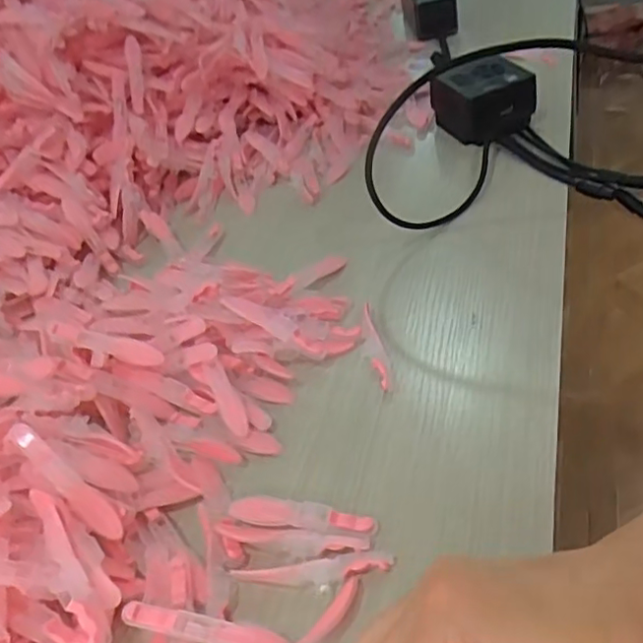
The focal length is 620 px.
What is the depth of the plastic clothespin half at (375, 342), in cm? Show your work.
Opposite edges: (363, 314), (391, 388)
Real span ≈ 5.3 cm
Span in the image = √((391 - 363)² + (388 - 314)²) = 79 px
Depth = focal length · real span / span in the image = 620 · 5.3 / 79 = 41.6 cm
